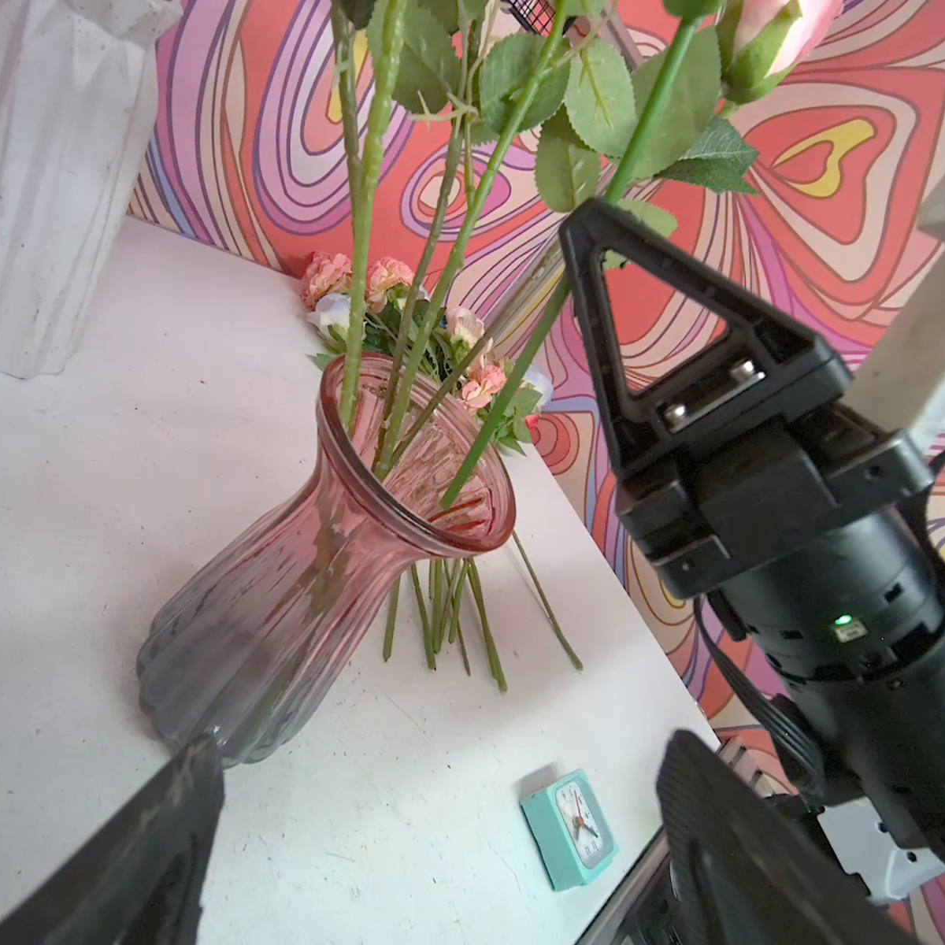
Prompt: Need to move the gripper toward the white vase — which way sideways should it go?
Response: left

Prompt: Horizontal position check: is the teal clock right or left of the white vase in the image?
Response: right

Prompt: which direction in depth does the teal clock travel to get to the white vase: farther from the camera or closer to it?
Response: closer

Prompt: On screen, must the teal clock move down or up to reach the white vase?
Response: up

